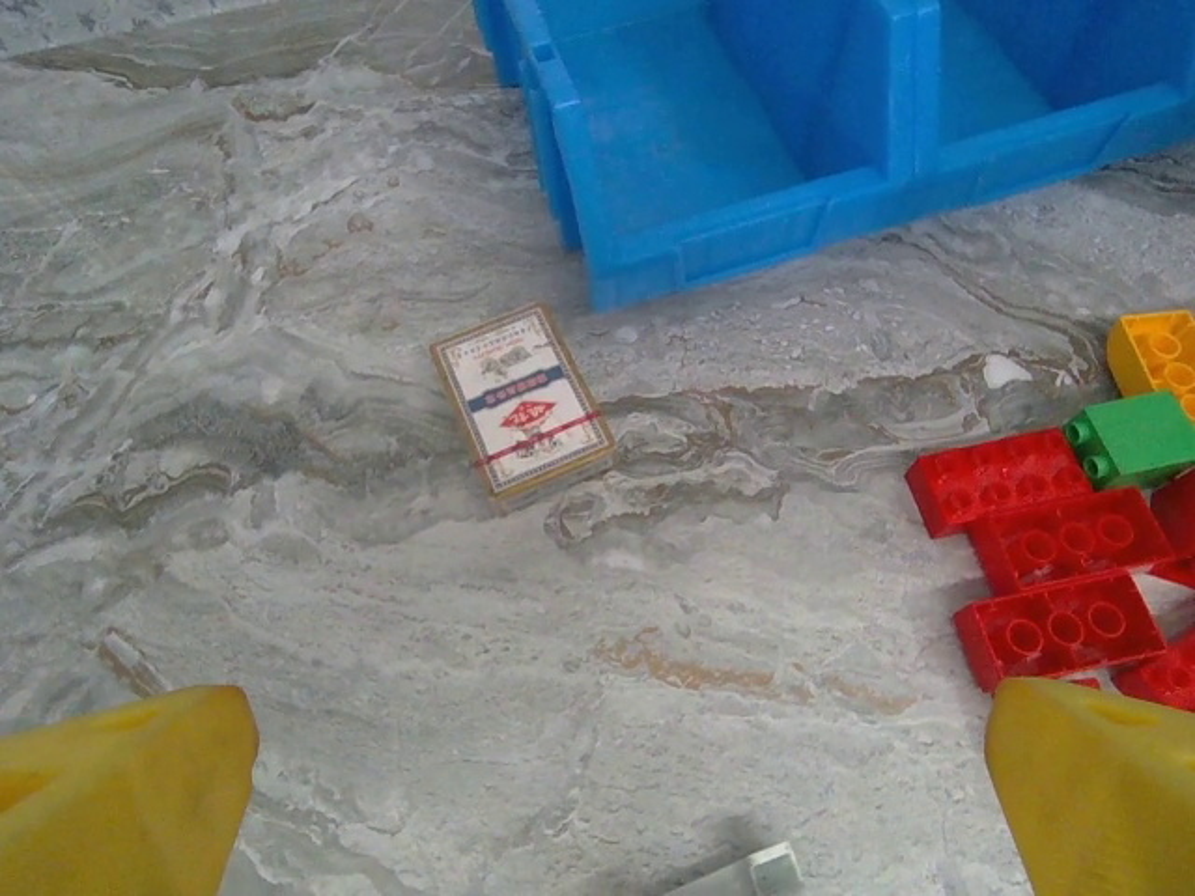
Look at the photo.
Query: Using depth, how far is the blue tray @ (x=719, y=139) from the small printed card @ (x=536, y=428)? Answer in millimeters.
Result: 214 mm
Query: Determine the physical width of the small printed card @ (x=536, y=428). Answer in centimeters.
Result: 5.6 cm
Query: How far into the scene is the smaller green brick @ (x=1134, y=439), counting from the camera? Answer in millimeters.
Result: 291 mm
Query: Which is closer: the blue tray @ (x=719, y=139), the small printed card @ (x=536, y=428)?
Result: the small printed card
